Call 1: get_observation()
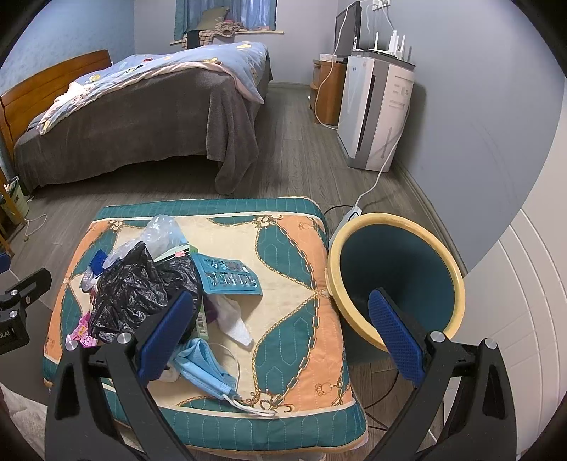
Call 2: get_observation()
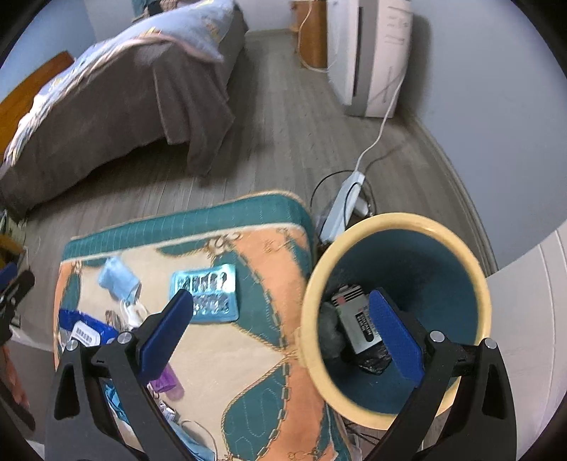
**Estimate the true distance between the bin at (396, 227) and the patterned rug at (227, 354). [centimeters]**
25.5

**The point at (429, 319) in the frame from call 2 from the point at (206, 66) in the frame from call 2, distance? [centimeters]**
87.3

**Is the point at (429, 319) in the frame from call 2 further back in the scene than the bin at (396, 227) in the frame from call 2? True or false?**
true

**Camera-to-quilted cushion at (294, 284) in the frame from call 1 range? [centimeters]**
30.5

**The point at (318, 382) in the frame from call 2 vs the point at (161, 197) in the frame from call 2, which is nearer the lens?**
point at (318, 382) in the frame from call 2

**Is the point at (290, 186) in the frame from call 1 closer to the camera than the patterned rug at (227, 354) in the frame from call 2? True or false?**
false

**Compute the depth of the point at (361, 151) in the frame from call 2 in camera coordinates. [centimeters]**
67.5

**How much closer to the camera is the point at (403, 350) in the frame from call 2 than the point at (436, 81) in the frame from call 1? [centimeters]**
49.7

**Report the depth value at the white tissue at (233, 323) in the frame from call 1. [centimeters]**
26.2

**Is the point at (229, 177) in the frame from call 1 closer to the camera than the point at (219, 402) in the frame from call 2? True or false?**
false

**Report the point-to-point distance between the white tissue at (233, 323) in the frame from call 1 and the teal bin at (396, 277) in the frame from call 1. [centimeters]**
36.7

